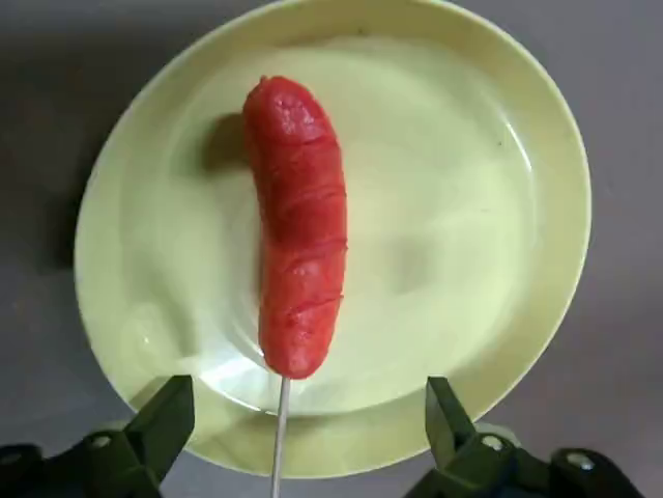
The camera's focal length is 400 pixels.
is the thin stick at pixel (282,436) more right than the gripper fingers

nope

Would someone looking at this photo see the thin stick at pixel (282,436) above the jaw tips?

nope

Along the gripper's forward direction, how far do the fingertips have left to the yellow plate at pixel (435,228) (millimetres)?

13 millimetres

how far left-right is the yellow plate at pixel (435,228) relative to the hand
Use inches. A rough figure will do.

2 inches to the right

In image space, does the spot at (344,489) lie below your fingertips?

yep

